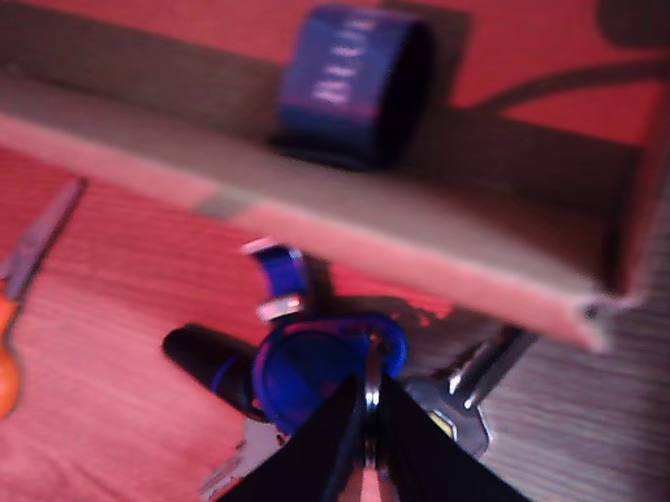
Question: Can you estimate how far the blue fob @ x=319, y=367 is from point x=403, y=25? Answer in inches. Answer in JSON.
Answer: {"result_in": 2.9}

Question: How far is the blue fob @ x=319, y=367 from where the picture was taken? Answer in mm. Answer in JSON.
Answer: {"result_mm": 134}

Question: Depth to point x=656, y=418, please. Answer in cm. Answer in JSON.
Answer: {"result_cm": 12.2}

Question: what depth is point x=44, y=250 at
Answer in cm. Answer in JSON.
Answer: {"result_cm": 19.3}

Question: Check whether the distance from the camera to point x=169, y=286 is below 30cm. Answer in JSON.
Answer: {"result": true}

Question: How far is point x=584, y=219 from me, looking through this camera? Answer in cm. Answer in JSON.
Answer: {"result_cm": 11.5}

